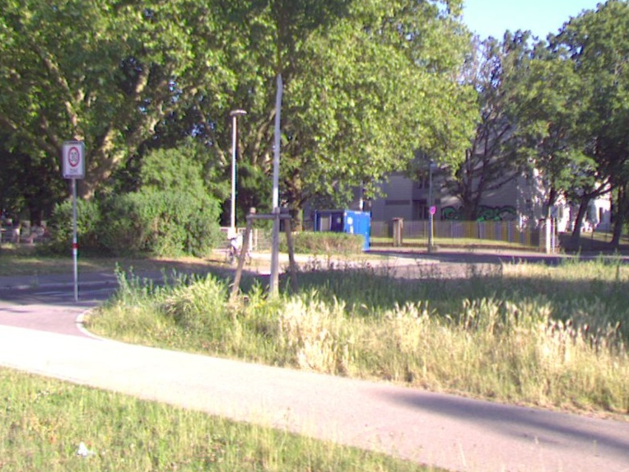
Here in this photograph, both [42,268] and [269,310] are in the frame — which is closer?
[269,310]

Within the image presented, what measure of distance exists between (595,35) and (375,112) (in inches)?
1007

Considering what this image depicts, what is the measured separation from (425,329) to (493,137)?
2299 inches

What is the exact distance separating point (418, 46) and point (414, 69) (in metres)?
1.33

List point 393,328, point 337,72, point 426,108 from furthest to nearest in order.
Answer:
point 426,108 > point 337,72 > point 393,328

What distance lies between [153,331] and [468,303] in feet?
12.6

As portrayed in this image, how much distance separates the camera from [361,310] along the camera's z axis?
965 centimetres

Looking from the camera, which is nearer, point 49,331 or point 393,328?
point 393,328

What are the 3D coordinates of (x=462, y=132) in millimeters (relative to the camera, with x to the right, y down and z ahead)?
(8794, -5998, 48246)

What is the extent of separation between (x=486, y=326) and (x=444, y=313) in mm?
904

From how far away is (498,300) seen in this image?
9766 mm

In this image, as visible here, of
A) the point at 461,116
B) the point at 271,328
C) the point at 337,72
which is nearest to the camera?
the point at 271,328

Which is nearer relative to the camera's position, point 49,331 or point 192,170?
point 49,331

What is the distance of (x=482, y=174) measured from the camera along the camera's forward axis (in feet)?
206

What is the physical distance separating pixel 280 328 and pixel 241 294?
6.20ft

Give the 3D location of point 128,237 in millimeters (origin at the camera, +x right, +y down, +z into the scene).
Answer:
(-6728, 58, 30100)

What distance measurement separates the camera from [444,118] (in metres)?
43.7

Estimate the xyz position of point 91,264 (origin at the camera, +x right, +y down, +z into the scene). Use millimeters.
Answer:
(-6783, 828, 25377)

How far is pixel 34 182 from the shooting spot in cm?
5950

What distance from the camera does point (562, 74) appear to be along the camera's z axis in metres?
50.8

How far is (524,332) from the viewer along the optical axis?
769 centimetres

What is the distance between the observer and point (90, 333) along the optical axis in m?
10.0

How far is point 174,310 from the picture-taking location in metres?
10.9
